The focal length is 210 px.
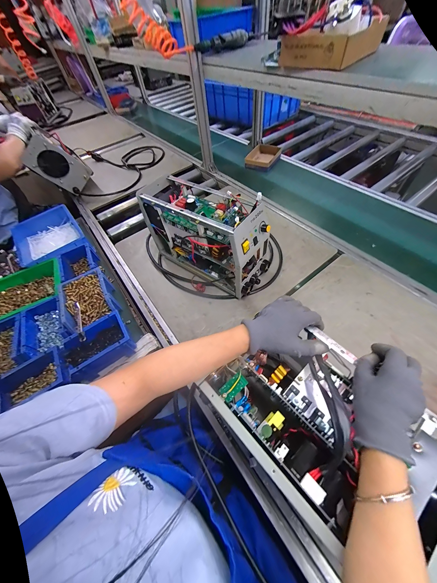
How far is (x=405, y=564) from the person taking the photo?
20.1 centimetres

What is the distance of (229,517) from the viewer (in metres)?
0.394

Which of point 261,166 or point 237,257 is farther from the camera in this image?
point 261,166

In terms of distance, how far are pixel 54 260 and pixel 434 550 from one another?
98.5 cm

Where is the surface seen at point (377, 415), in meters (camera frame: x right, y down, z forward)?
(0.206, 0.159, 0.263)

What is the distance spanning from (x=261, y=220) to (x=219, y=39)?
2.525ft

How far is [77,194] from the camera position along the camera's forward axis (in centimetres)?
107.0

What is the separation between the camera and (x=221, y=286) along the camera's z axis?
2.074 ft

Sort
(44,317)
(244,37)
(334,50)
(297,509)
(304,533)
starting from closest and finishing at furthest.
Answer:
(297,509)
(304,533)
(334,50)
(44,317)
(244,37)

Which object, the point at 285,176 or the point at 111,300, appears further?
the point at 285,176

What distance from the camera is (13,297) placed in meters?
0.661

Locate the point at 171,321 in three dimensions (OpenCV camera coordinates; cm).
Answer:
(-13.7, 8.8, 60.8)

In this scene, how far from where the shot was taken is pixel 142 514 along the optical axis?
0.633ft

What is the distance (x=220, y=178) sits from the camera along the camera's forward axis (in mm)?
1025

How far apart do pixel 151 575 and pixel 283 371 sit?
27.9 cm

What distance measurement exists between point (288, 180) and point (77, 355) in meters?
1.053

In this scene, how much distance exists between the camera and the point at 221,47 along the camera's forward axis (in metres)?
0.751

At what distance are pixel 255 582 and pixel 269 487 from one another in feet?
0.412

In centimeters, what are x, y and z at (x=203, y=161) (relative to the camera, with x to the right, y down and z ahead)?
(-7.3, -66.8, 104.8)

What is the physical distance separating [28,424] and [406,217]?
1080 millimetres

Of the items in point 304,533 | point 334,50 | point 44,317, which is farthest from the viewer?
point 44,317

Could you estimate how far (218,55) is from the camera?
30.49 inches

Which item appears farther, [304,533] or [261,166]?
[261,166]
